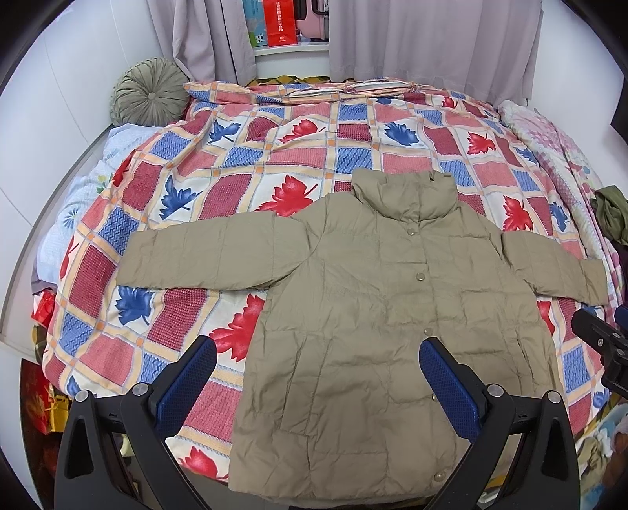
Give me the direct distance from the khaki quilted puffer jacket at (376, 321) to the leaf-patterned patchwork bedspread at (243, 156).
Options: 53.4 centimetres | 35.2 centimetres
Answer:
53.4 centimetres
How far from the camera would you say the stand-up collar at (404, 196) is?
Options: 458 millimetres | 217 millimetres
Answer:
458 millimetres
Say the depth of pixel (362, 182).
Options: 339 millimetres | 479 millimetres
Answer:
479 millimetres
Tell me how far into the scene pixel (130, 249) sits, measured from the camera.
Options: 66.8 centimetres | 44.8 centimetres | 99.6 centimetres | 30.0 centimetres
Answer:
44.8 centimetres
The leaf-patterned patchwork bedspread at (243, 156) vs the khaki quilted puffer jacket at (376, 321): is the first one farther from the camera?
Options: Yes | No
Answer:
Yes
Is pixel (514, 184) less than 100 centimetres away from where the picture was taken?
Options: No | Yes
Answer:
Yes
